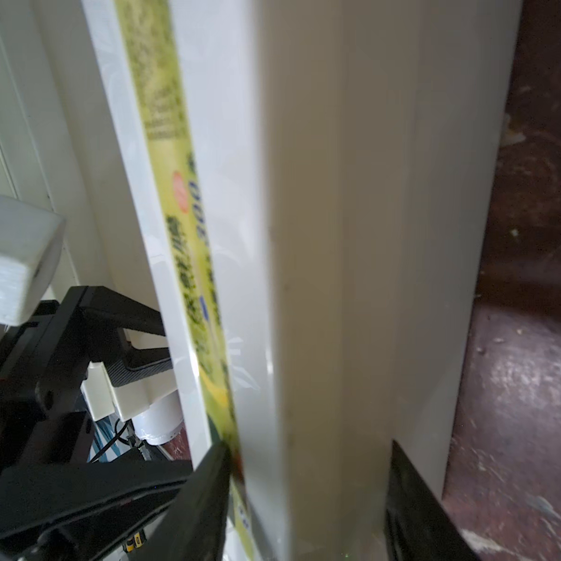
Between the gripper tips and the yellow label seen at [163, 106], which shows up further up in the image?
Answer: In the image, the yellow label seen at [163, 106] appears further up.
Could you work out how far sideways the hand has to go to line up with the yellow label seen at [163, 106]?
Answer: The side-to-side move that centers the gripper on the yellow label seen at [163, 106] is 3cm left.
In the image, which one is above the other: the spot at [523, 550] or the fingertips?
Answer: In the image, the fingertips are above the spot at [523, 550].
